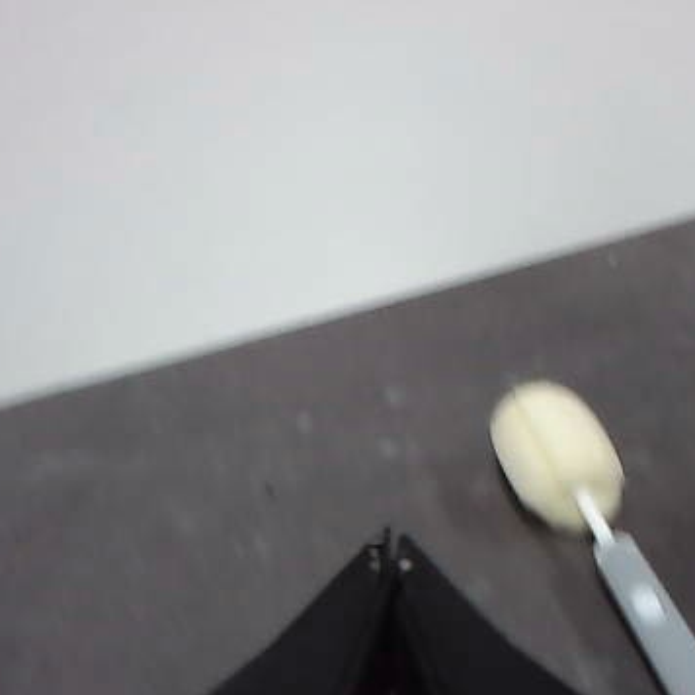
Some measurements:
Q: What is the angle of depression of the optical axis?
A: 22 degrees.
